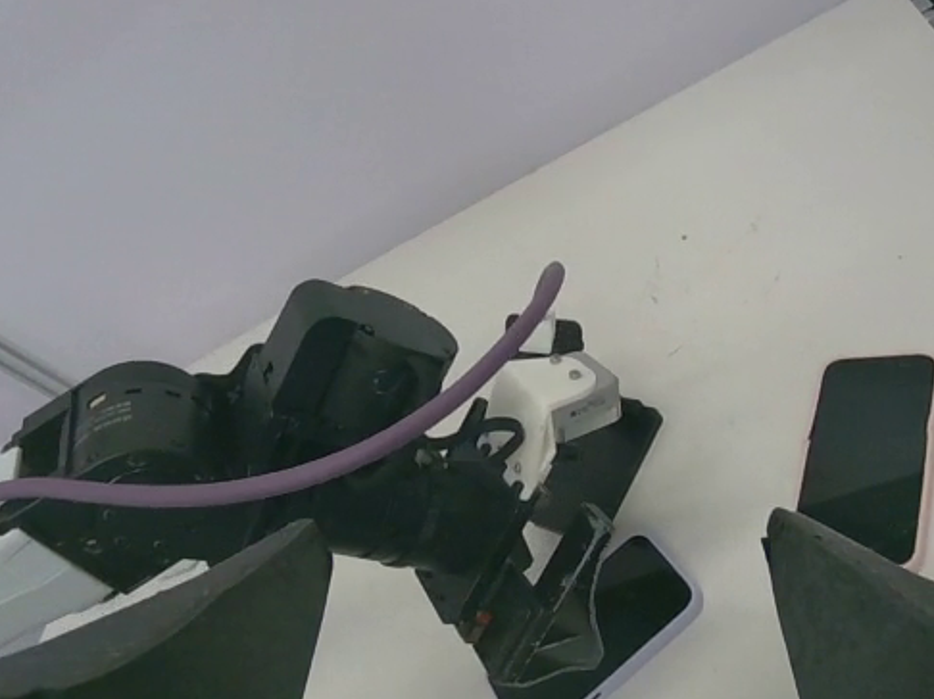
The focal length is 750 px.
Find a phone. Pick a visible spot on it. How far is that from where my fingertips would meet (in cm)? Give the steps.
Where the fingertips would meet: at (545, 528), depth ≈ 14.9 cm
Phone: at (867, 457), depth ≈ 45.3 cm
Forward = object depth - fingertip depth = 45.3 - 14.9 = 30.4 cm
Right of the fingertips ≈ 19.3 cm
Down from the fingertips ≈ -0.7 cm
Straight-line distance = sqrt(forward^2 + right^2 + down^2) = sqrt(30.4^2 + 19.3^2 + (-0.7)^2) = 36.0 cm
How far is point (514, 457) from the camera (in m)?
0.379
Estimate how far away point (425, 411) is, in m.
0.289
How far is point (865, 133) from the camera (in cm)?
61.4
